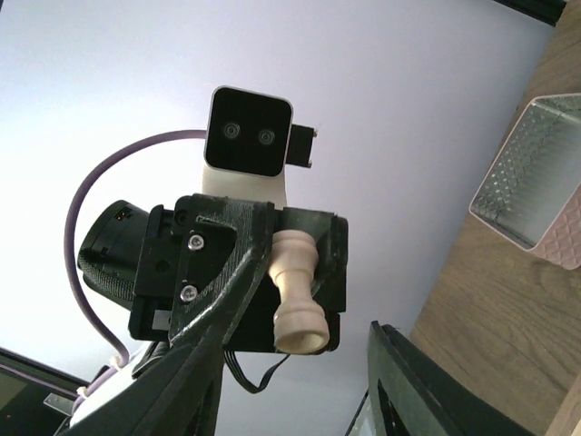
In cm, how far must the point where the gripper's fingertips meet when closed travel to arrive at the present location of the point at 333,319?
8.0

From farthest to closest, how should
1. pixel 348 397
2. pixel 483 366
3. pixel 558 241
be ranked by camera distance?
pixel 348 397, pixel 483 366, pixel 558 241

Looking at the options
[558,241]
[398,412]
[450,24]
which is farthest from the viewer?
[450,24]

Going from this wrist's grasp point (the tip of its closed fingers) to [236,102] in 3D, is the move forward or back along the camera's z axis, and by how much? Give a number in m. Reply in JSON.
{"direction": "forward", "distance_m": 0.089}

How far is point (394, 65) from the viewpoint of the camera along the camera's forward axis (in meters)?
0.67

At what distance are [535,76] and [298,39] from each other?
0.41 metres

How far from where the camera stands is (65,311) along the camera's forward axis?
0.72 meters

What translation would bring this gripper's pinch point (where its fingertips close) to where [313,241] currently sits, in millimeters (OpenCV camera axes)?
(6, -28, 8)

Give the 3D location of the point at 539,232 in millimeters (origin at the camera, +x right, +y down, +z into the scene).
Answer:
(313, 18, 438)

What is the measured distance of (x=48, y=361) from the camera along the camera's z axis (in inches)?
29.12

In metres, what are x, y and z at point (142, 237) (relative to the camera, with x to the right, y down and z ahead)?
(-0.095, 0.013, 0.229)

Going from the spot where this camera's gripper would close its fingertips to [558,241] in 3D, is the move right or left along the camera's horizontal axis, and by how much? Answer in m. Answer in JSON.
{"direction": "right", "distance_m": 0.268}

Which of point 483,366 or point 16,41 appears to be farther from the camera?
point 16,41

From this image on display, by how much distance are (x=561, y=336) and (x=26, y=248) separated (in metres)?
0.88

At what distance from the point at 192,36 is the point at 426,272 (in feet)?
2.10

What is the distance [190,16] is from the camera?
2.163ft

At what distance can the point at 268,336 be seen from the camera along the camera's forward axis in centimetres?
15.4

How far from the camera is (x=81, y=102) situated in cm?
67.7

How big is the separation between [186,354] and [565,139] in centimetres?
55.6

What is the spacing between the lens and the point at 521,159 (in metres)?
0.49

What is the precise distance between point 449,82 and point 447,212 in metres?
0.25

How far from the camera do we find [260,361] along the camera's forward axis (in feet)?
2.36

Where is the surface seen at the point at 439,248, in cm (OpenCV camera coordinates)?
(29.6, 6.0, 69.2)

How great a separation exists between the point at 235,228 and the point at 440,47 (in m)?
0.69

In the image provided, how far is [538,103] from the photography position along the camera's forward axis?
463 millimetres

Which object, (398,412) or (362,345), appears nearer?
(398,412)

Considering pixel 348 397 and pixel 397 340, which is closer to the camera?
pixel 397 340
